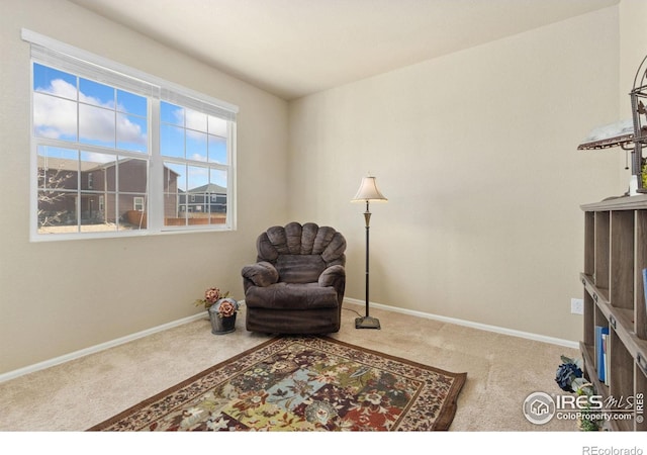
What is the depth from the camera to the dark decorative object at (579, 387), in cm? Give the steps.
Edges: (560, 355), (599, 430)
Physical size across the line of sight ≈ 43.3 cm
Apparent size = √((599 − 560)² + (430 − 355)²) = 85 px
Focal length ≈ 300 px
Depth = focal length × physical size / apparent size = 300 × 43.3 / 85 = 152.8 cm
